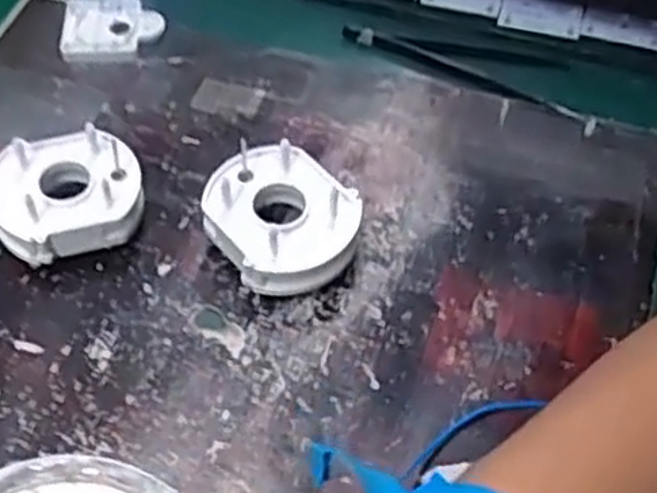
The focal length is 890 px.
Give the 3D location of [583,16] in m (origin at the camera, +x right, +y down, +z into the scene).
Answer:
(0.136, -0.123, 0.508)

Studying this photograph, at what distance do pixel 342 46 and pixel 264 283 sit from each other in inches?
7.04

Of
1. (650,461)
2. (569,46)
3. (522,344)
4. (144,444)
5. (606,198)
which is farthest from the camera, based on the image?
(569,46)

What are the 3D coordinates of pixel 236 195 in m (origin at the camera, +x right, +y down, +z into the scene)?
(-0.043, -0.023, 0.412)

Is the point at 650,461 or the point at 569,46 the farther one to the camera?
the point at 569,46

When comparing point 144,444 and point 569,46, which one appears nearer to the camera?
point 144,444

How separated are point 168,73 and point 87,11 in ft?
0.216

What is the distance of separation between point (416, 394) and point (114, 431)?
0.423 feet

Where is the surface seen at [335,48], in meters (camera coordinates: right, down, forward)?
(0.003, -0.110, 0.511)

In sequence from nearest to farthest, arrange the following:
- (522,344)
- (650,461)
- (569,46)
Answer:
(650,461)
(522,344)
(569,46)

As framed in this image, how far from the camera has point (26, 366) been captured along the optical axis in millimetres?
379

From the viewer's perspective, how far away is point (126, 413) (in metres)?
0.369

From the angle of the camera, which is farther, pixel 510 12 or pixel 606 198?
pixel 510 12

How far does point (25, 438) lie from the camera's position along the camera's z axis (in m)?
0.358

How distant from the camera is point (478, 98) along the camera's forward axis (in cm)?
48.8

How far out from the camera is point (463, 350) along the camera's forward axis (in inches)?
15.59

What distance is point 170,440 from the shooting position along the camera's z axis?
36.4 centimetres

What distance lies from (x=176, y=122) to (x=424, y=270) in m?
0.155

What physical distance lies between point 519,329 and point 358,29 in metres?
0.204

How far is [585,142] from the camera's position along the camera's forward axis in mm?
476

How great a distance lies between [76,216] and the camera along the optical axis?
1.322 ft

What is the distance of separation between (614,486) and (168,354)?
0.189 m

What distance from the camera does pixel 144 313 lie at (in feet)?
1.311
